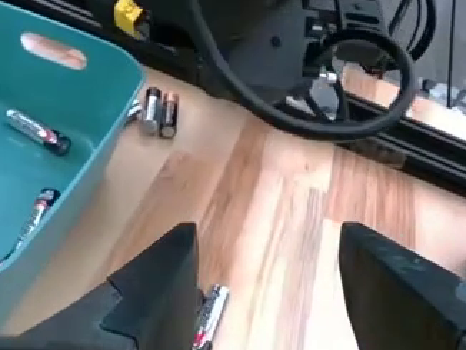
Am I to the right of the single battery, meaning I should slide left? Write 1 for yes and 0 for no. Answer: 1
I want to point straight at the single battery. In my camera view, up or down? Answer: In the gripper's camera frame, the direction toward the single battery is down.
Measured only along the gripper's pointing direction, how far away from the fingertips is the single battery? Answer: In the pointing direction, the distance still to close between the jaws and the single battery is 4.4 inches.
